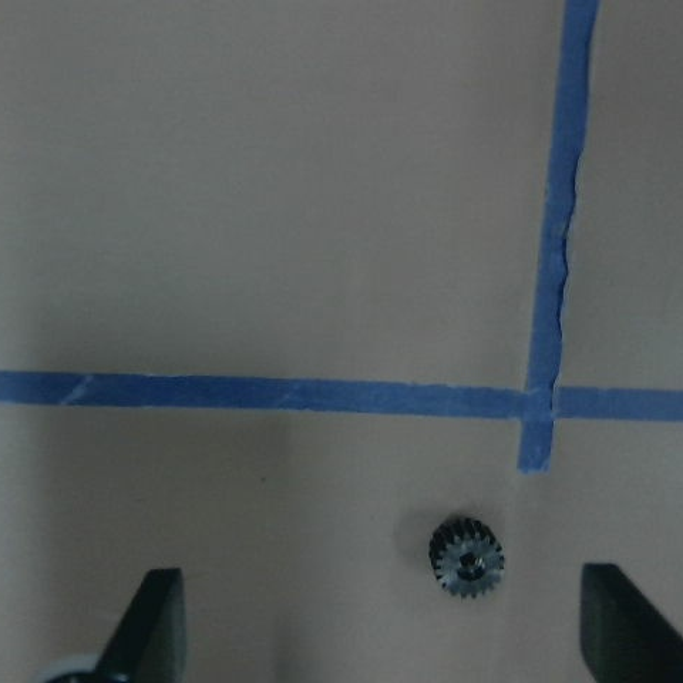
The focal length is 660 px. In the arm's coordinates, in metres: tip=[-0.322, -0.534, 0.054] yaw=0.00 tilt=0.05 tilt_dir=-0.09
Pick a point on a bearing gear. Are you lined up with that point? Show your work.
Bearing gear: at (467, 554)
Going straight down, the gripper lands at: (361, 511)
Offset right in the picture ~ 0.032 m
Offset up in the picture ~ -0.012 m
Picture right, in the arm's axes = (cos(yaw), sin(yaw)) = (cos(0.00), sin(0.00)) = (1.000, 0.000)
Picture up, in the arm's axes = (-sin(yaw), cos(yaw)) = (0.000, 1.000)
Move = offset right * picture right + offset up * picture up = 0.032 * (1.000, 0.000) + (-0.012) * (0.000, 1.000) = (0.032, -0.012) m
Target = tip + move = (-0.322, -0.534) + (0.032, -0.012) = (-0.290, -0.546) m
Distance to move = sqrt(0.032**2 + (-0.012)**2) = 0.034 m
Lined up (within 0.02 m)? 0.034 >= 0.02, so no
